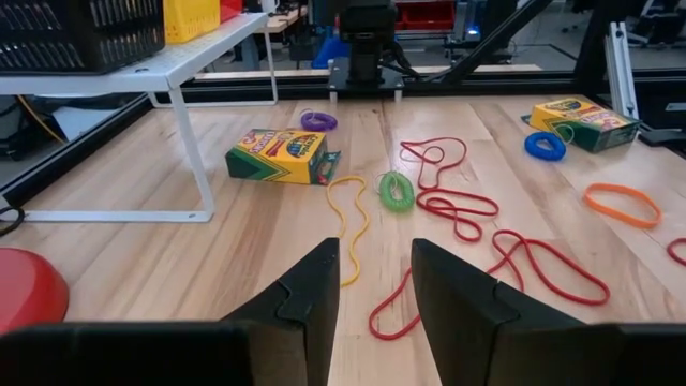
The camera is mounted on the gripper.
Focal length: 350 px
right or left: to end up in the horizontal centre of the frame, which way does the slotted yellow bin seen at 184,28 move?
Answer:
Right.
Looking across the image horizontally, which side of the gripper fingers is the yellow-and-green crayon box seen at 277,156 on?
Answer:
Left.
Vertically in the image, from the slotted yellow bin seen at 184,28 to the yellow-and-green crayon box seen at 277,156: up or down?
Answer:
Down.
